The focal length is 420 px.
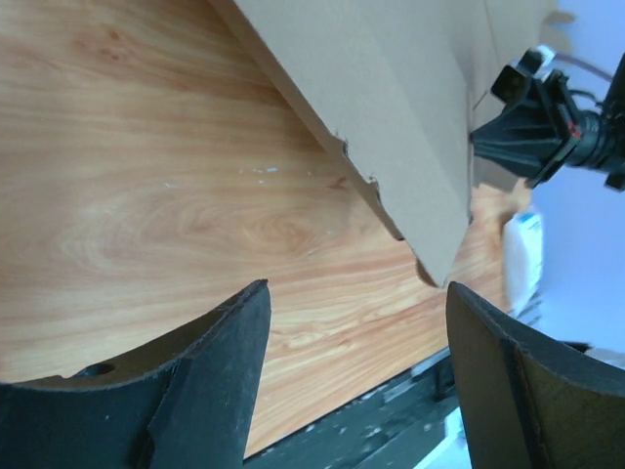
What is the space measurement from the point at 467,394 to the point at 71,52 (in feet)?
0.796

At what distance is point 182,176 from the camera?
272 mm

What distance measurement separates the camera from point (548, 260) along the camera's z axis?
769mm

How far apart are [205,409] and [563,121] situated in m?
0.390

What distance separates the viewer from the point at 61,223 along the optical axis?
229mm

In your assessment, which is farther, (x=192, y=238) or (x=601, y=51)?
(x=601, y=51)

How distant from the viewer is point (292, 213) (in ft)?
1.100

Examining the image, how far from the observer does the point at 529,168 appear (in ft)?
1.232

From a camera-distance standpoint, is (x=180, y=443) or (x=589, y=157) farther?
(x=589, y=157)

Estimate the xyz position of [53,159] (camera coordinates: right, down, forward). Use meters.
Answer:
(-0.128, -0.037, 0.225)

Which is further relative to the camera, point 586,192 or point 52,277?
point 586,192

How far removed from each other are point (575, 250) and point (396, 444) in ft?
1.732

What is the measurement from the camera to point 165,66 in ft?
0.856

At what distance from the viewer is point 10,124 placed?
0.213 metres

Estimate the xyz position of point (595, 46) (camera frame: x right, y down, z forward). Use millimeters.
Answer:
(493, -330, 683)

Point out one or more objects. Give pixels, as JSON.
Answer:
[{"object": "box", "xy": [398, 108]}]

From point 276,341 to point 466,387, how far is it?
230mm

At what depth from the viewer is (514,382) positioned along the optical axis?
8.0 centimetres
